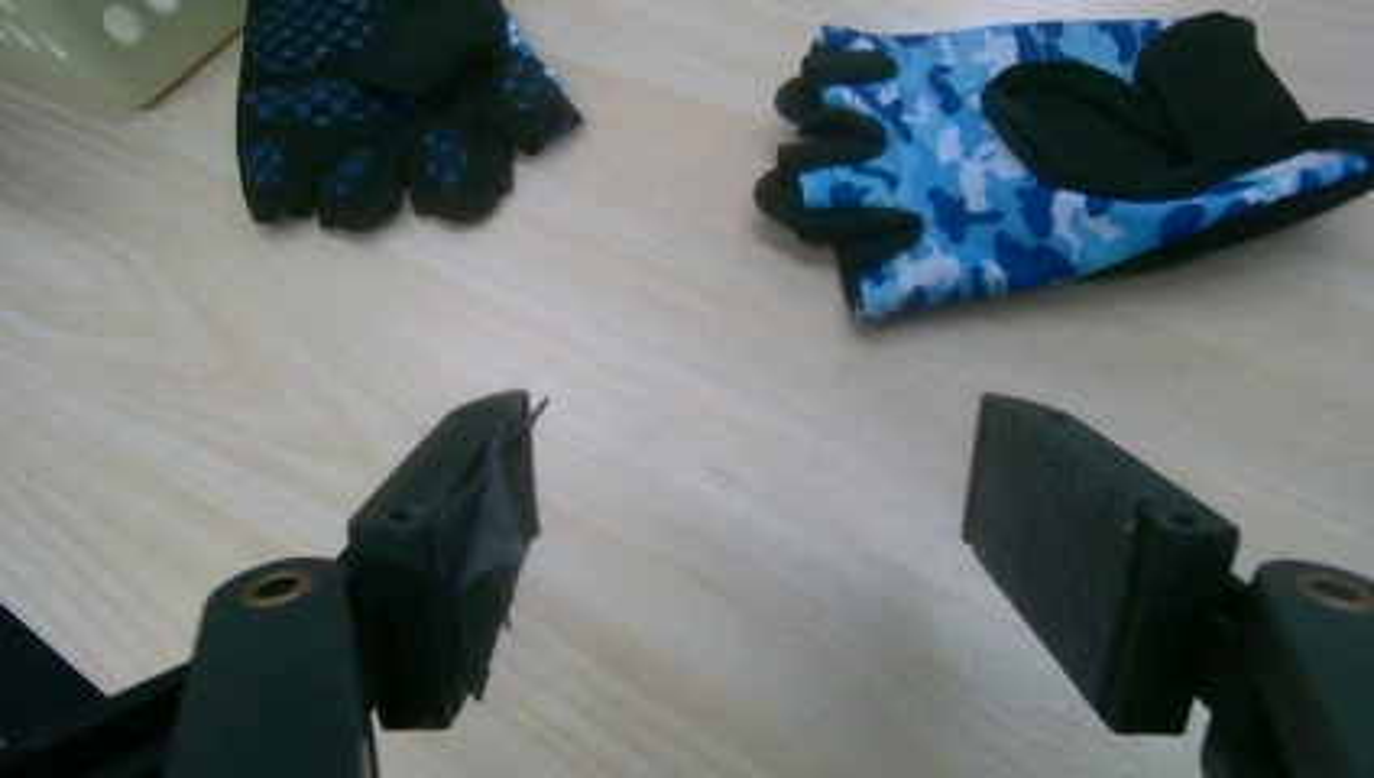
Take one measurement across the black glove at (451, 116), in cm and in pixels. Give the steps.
Real span ≈ 9.6 cm
Edge pixels: (238, 116), (581, 116)
Span in the image = 581 - 238 = 343 px
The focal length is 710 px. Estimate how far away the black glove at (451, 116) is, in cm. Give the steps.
Distance from the camera = focal length · real span / span in the image = 710 · 9.6 / 343 = 19.9 cm
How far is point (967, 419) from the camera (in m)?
0.142
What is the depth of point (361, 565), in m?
0.064
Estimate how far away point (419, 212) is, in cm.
18.4
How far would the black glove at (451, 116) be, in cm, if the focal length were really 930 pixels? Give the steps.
Distance from the camera = focal length · real span / span in the image = 930 · 9.6 / 343 = 26.0 cm
